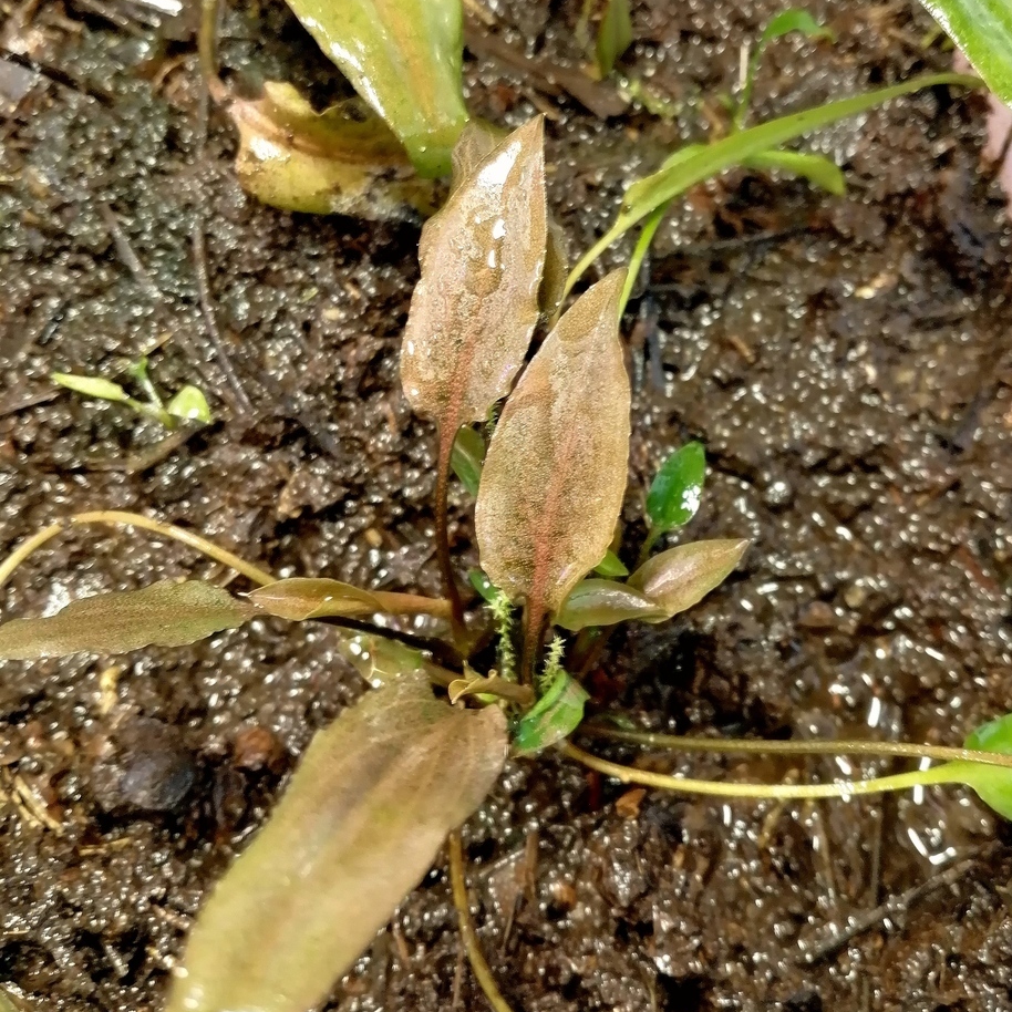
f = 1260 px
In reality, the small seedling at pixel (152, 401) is 0.01 metres wide.
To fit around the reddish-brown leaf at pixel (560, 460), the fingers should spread 0.02 metres.
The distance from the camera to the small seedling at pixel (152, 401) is 0.23 metres.
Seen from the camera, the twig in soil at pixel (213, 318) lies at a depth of 0.23 metres.
